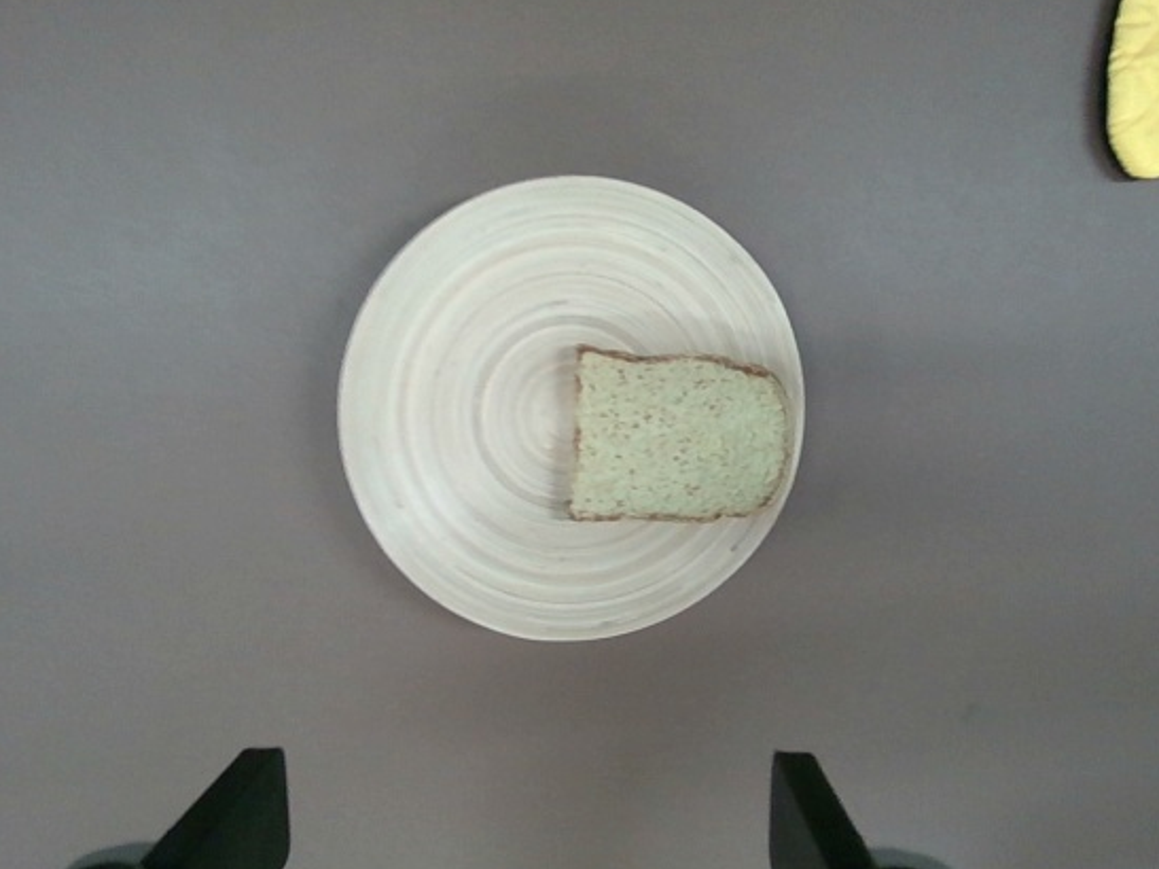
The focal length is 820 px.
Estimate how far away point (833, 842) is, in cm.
11.8
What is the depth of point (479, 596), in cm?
55.4
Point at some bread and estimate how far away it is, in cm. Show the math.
Location: (685, 433)
Edge pixels: (575, 433), (789, 445)
Span in the image = sqrt((789 - 575)^2 + (445 - 433)^2) = 214 px
Physical span: about 14.0 cm
Distance from the camera = focal length * physical span / span in the image = 820 * 14.0 / 214 = 53.6 cm
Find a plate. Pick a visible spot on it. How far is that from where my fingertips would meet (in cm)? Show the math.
Where the fingertips would meet: at (529, 800), depth: about 16.4 cm
Plate: at (543, 268), depth: about 52.5 cm
Forward = object depth - fingertip depth = 52.5 - 16.4 = 36.1 cm
Right of the fingertips: about -1.4 cm
Down from the fingertips: about -20.4 cm
Straight-line distance = sqrt(forward^2 + right^2 + down^2) = sqrt(36.1^2 + (-1.4)^2 + (-20.4)^2) = 41.5 cm
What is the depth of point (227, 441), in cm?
54.0
